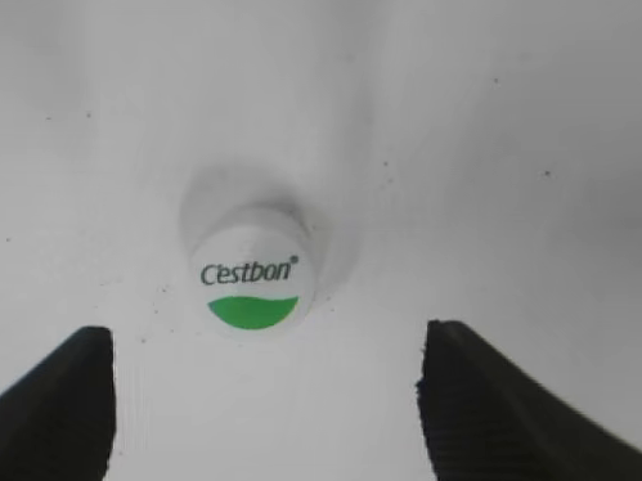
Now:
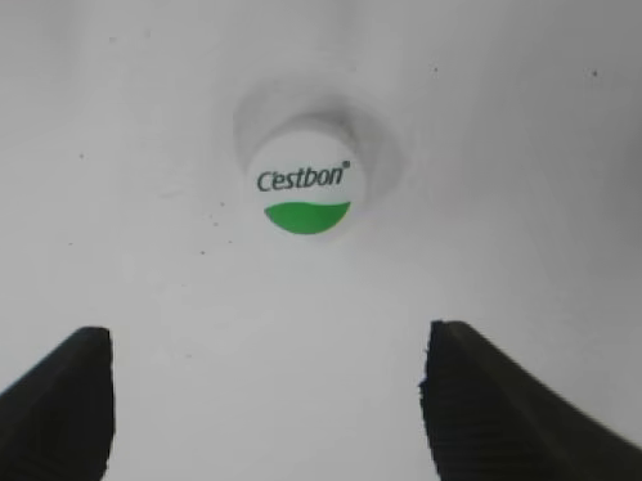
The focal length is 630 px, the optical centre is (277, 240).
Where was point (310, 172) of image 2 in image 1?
[256, 267]
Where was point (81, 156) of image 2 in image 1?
[13, 241]
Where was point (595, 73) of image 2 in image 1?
[544, 170]
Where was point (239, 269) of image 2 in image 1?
[184, 359]
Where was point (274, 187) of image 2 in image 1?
[219, 280]
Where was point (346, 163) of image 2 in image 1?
[294, 259]
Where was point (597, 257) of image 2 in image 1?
[551, 350]
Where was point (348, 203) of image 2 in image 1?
[297, 298]
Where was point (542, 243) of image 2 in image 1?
[495, 336]
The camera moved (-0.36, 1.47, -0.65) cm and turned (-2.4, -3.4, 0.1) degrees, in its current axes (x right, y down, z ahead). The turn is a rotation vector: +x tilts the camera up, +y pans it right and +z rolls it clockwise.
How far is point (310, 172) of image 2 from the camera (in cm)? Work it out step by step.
Match in image 1: (256, 267)
Lens distortion: small
With the camera's turn undone = (256, 267) rotated by (2.4, 3.4, -0.1) degrees = (293, 241)
Shift in y = 241 − 172 = 69 px
Pixels from centre = 241 − 240 = 1 px
Depth = (focal length × move down − pixels from centre × move ahead) ÷ shift = (630 × 1.47 − 1 × (-0.65)) ÷ 69 = (926.1 − (-0.65)) ÷ 69 = 926.75 ÷ 69 = 13.4 cm
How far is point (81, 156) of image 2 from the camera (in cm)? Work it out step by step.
Match in image 1: (13, 241)
Lens distortion: small
With the camera's turn undone = (13, 241) rotated by (2.4, 3.4, -0.1) degrees = (56, 215)
Shift in y = 215 − 156 = 59 px
Pixels from centre = 215 − 240 = -25 px
Depth = (focal length × move down − pixels from centre × move ahead) ÷ shift = (630 × 1.47 − (-25) × (-0.65)) ÷ 59 = (926.1 − 16.25) ÷ 59 = 909.85 ÷ 59 = 15.4 cm
